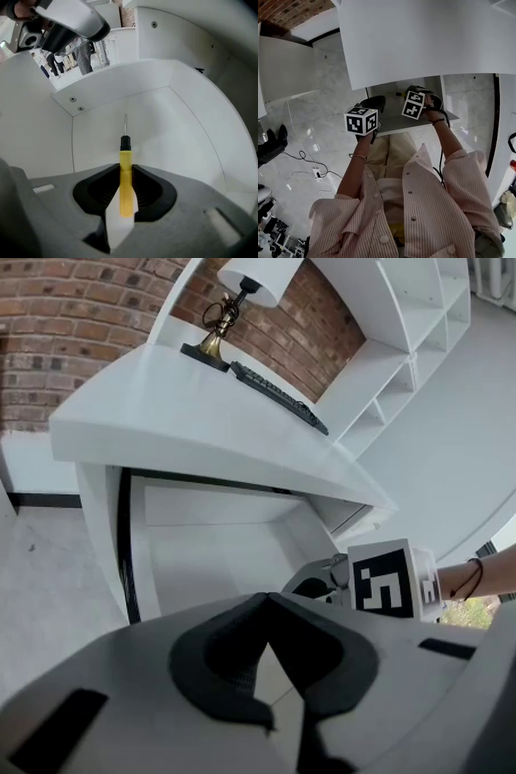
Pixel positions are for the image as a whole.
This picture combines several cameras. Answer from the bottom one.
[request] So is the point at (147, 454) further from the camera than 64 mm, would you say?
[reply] nope
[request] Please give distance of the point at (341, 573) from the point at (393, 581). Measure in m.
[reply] about 0.055 m
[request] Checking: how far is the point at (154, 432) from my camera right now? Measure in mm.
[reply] about 47 mm
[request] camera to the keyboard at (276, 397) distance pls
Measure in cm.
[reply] about 43.0 cm
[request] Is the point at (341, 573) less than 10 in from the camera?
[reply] yep
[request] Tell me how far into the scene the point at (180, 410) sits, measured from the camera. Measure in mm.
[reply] about 69 mm
